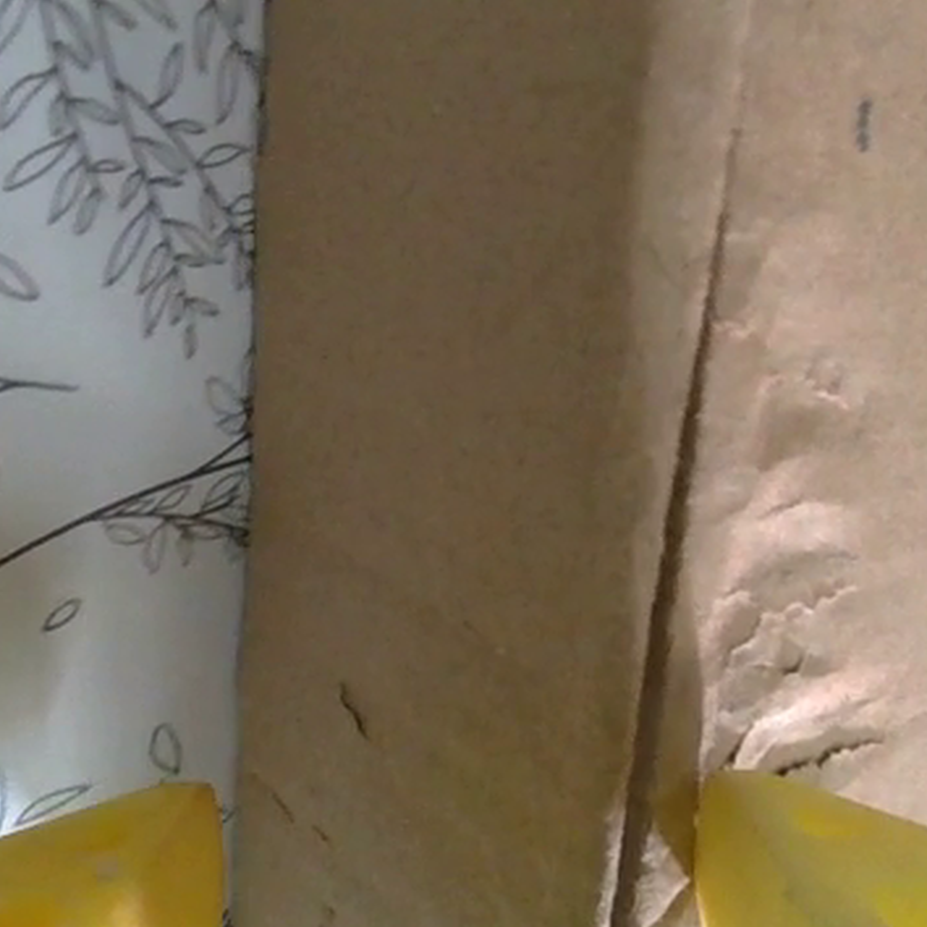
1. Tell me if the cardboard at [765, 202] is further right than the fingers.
yes
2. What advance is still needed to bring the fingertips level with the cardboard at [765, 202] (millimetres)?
Approx. 19 millimetres.
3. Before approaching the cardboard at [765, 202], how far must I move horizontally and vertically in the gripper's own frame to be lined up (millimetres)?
Right: 26 millimetres, up: 53 millimetres.
